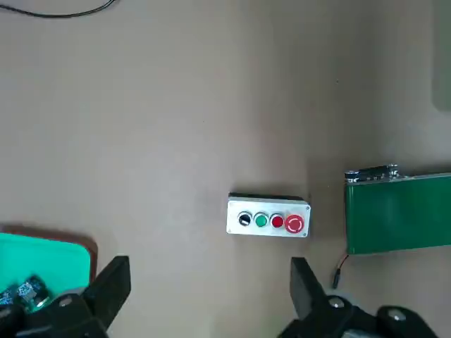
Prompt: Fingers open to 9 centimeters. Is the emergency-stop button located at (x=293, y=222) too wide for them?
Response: Nope

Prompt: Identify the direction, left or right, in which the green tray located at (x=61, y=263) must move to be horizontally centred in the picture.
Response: right

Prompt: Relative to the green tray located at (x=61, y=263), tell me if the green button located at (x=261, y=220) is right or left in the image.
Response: right

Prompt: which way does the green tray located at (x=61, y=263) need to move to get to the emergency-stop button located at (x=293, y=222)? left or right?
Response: right

